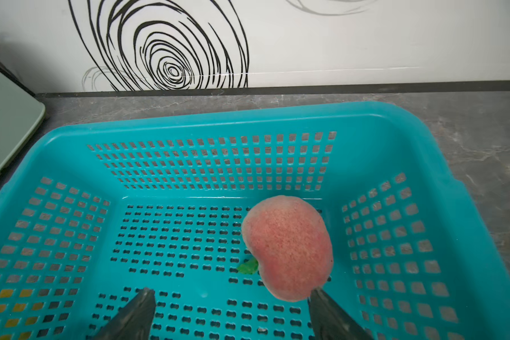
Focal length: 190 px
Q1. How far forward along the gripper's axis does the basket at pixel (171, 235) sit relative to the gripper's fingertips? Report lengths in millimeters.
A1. Something like 112 millimeters.

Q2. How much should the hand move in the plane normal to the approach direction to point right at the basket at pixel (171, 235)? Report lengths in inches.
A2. Go 3.0 inches to the left and 3.3 inches down.

